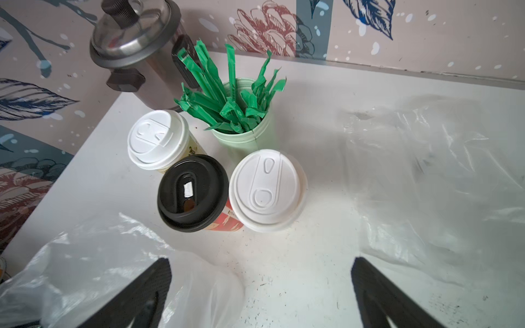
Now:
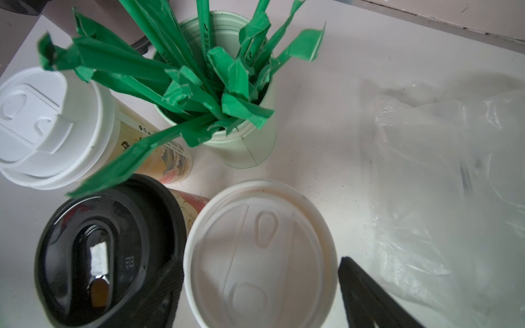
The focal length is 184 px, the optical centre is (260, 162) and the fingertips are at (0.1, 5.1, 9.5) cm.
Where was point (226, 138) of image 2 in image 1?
[246, 138]
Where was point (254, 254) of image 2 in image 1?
[263, 176]
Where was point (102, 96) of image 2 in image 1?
[184, 123]
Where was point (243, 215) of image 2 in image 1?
[258, 160]
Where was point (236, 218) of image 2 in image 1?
[254, 162]
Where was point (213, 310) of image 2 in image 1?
[244, 204]
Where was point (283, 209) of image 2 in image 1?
[276, 155]
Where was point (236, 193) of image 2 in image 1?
[253, 153]
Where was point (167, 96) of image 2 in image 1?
[222, 111]
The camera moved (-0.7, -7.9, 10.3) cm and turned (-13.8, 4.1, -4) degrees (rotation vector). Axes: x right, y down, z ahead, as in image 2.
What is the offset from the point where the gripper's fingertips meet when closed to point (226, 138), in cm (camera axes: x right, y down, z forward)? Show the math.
In image 1: (246, 138)
Lens distortion: small
With the camera's turn undone = (246, 138) rotated by (13.8, -4.1, 4) degrees = (235, 89)
Shift in y = 89 − 138 = -49 px
Pixels from centre = 89 − 162 = -73 px
Depth = (focal length × move down − pixels from centre × move ahead) / shift = (184 × (-7.9) − (-73) × 10.3) / (-49) = (-1453.6 − (-751.9)) / (-49) = -701.7 / (-49) = 14.3 cm
Right of the camera ≈ -2.6 cm
Down from the camera ≈ -1.7 cm
Offset = (right, down, depth) − fingertips = (-2.6, -1.7, 14.3) − (0.1, 5.1, 9.5) = (-2.7, -6.8, 4.8) cm
Is that point where the fingertips would close? no
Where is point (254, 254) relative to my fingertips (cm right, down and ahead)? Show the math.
In image 1: (263, 176)
Lens distortion: small
With the camera's turn undone = (263, 176) rotated by (13.8, -4.1, 4) degrees = (250, 131)
Shift in y = 131 − 254 = -123 px
Pixels from centre = 131 − 162 = -31 px
Depth = (focal length × move down − pixels from centre × move ahead) / shift = (184 × (-7.9) − (-31) × 10.3) / (-123) = (-1453.6 − (-319.3)) / (-123) = -1134.3 / (-123) = 9.2 cm
Right of the camera ≈ -0.3 cm
Down from the camera ≈ 4.3 cm
Offset = (right, down, depth) − fingertips = (-0.3, 4.3, 9.2) − (0.1, 5.1, 9.5) = (-0.4, -0.8, -0.3) cm
Is that point where the fingertips would close? yes
